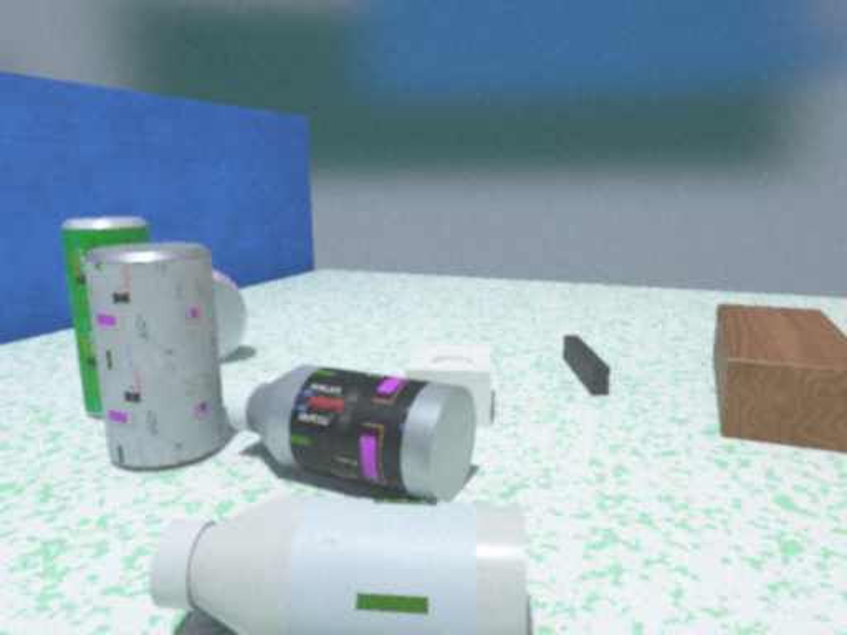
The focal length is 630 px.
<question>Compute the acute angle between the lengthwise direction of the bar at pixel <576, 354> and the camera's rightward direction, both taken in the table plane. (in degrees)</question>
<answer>~90°</answer>
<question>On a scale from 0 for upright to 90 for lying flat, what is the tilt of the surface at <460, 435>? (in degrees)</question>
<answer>~0°</answer>
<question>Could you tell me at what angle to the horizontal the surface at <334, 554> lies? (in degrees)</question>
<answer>~43°</answer>
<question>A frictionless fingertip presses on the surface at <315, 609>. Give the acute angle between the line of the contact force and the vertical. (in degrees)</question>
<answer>~81°</answer>
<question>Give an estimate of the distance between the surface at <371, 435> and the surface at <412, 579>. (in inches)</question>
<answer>~4 inches</answer>
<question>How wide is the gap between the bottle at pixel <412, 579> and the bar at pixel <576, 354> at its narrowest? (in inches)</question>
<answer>~10 inches</answer>
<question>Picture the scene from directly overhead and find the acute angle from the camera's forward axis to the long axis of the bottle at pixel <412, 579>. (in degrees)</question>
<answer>~84°</answer>
